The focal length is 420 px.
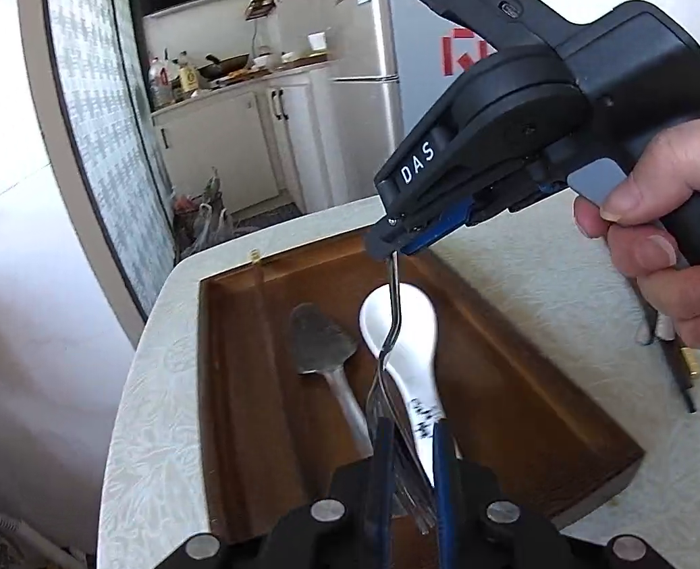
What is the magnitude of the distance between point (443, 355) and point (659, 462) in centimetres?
13.7

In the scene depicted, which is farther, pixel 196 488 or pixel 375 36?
pixel 375 36

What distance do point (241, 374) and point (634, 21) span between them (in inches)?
10.37

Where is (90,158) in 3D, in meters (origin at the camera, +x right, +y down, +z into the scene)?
(-0.628, -0.309, 0.820)

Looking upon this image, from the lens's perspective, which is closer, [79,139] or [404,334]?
[404,334]

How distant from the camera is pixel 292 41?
1.791 m

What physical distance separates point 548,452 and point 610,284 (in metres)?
0.172

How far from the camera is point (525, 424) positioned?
180 mm

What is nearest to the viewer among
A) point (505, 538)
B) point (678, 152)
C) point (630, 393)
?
point (505, 538)

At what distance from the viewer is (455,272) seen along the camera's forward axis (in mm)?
273

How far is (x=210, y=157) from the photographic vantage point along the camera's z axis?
201.5cm

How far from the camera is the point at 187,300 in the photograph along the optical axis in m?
0.376

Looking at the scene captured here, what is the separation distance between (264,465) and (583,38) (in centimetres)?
22.1

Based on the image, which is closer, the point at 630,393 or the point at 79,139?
the point at 630,393

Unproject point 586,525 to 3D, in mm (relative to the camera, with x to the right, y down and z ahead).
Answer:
(99, 103, 135)

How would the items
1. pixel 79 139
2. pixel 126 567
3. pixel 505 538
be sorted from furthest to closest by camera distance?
1. pixel 79 139
2. pixel 126 567
3. pixel 505 538

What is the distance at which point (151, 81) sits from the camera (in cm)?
181.3

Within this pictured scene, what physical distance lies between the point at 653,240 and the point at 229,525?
196mm

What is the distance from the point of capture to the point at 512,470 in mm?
162

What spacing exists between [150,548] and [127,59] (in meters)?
2.010

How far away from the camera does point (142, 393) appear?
27.3 centimetres

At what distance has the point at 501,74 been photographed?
0.100 metres

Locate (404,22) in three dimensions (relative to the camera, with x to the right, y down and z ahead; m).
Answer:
(0.097, -0.600, 0.804)
